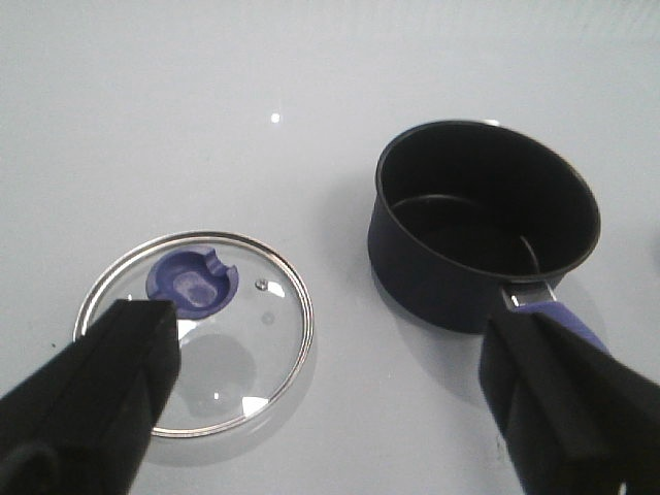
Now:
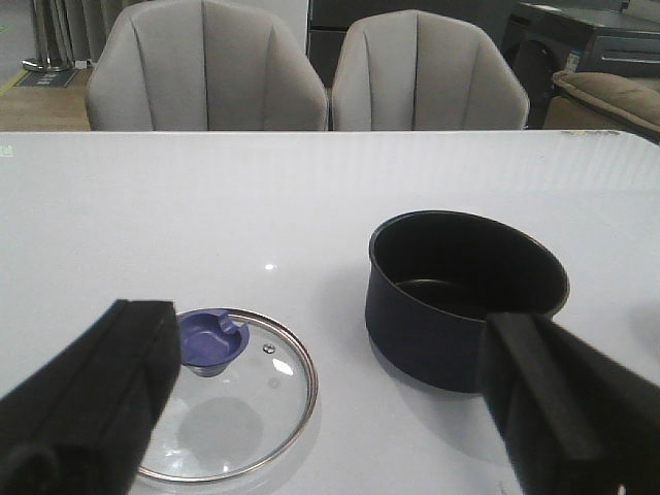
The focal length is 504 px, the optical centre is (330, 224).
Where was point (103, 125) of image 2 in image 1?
out of view
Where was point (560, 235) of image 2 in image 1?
[590, 133]
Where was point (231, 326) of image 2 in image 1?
[219, 266]
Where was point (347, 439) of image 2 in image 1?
[343, 383]
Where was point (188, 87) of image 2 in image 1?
out of view
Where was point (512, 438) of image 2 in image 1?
on the gripper
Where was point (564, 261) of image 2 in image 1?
[591, 167]
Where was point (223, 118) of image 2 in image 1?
out of view
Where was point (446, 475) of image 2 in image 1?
[442, 423]
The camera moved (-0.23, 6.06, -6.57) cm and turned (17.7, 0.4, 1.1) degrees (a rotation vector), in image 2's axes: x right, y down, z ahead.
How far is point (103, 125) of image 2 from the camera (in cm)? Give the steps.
Same point in image 1: out of view, so can't triangulate
Depth by eye ≈ 98.6 cm
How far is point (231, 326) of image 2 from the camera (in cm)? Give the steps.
Same point in image 1: (219, 266)
Lens distortion: small
Without the rotation = (219, 266) rotated by (-17.7, -0.4, -1.1) degrees = (209, 435)
Shift in y = 435 - 326 = 109 px
Pixels from centre = 435 - 224 = 211 px
Depth = (focal length * move down - pixels from centre * move ahead) / shift = (504 * 6.06 - 211 * (-6.57)) / 109 = (3054.24 - (-1386.27)) / 109 = 4440.51 / 109 = 40.7 cm
